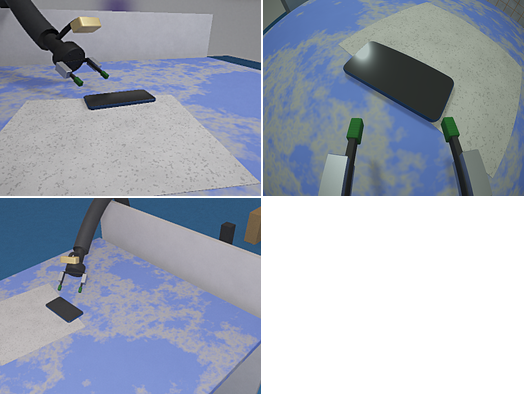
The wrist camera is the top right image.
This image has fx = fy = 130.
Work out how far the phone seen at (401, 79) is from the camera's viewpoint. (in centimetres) about 16.6cm
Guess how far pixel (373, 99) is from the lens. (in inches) about 6.4in
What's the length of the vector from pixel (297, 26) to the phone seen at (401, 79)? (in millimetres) about 378mm
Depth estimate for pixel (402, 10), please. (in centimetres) about 26.7cm
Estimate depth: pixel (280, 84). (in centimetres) about 17.4cm
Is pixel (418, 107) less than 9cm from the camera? no
